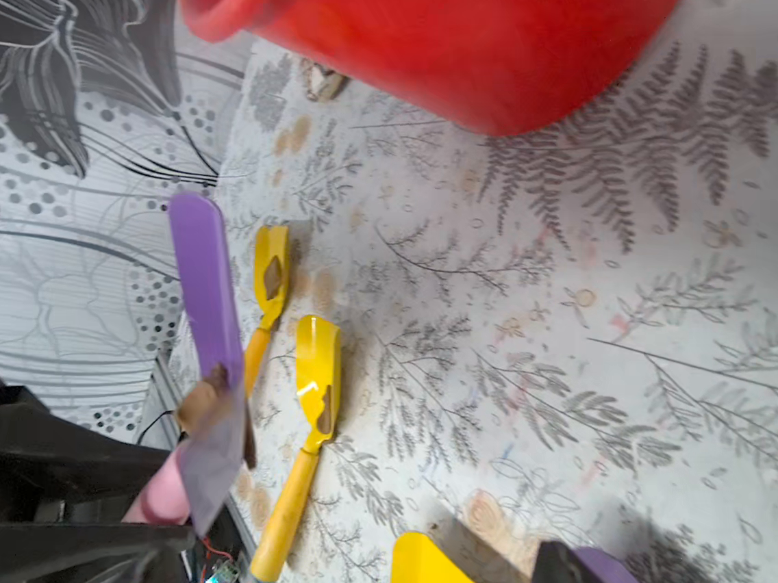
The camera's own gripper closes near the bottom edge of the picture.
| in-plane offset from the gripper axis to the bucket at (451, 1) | 0.034 m to the right, 0.106 m up. |
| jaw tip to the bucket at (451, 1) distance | 0.176 m. |
